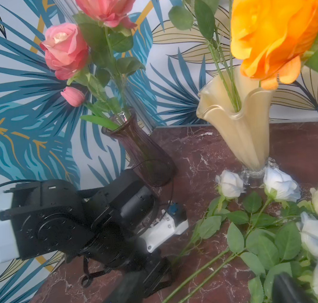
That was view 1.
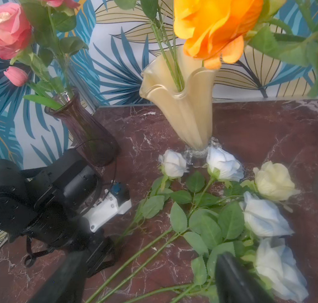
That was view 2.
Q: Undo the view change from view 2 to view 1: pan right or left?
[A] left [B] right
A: [B]
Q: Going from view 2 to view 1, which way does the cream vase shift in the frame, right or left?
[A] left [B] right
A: [B]
